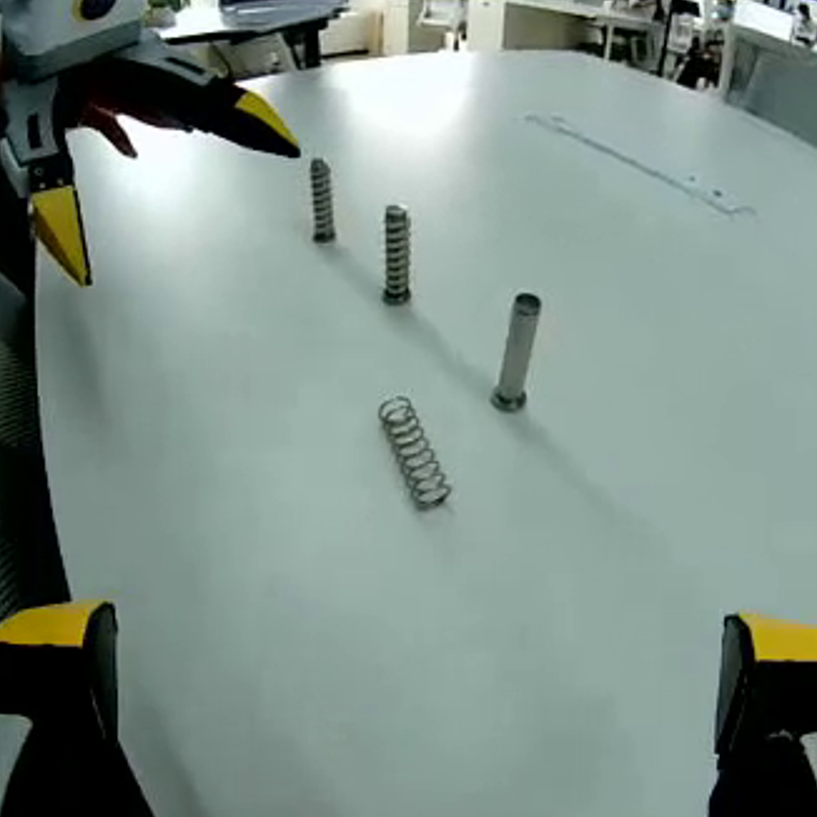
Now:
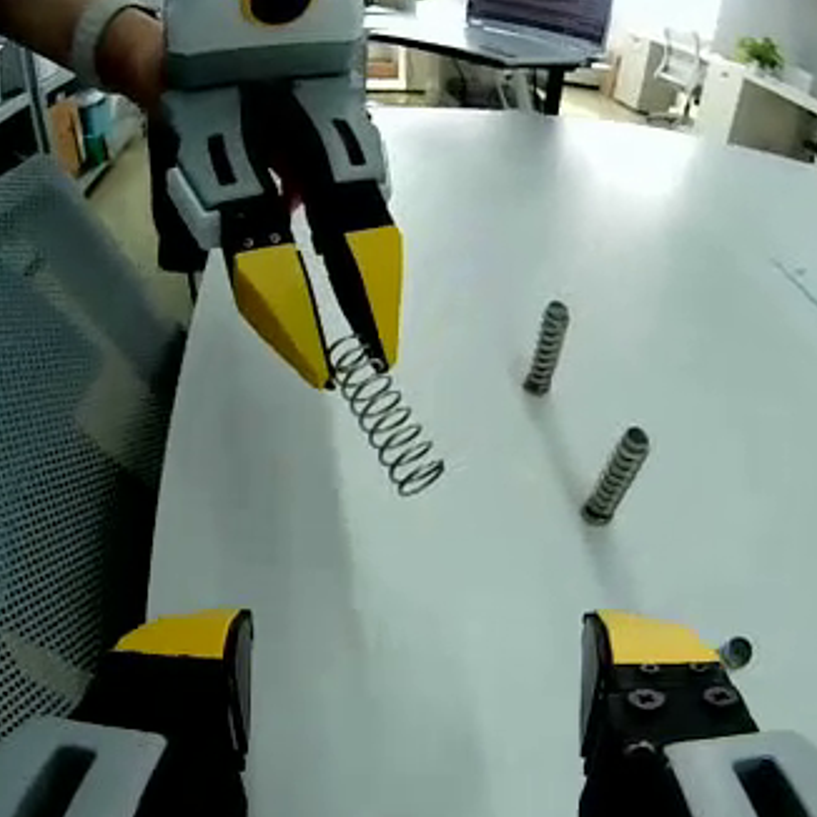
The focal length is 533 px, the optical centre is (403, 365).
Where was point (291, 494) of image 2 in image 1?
[148, 365]
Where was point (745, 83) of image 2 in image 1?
[508, 7]
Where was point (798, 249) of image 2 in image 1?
[557, 109]
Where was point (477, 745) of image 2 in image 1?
[359, 487]
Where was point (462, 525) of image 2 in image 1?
[291, 340]
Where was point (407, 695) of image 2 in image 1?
[283, 467]
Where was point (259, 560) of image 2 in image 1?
[134, 416]
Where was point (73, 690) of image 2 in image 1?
[9, 591]
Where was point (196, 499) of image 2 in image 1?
[72, 397]
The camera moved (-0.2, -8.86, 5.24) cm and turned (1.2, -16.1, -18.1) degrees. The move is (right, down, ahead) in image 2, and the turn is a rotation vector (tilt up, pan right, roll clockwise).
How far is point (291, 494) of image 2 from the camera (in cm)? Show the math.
Match in image 1: (148, 365)
Lens distortion: too large to triangulate
Depth by eye ≈ 24.9 cm
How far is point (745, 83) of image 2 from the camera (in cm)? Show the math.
Match in image 1: (508, 7)
Lens distortion: too large to triangulate
Depth by eye ≈ 260.0 cm
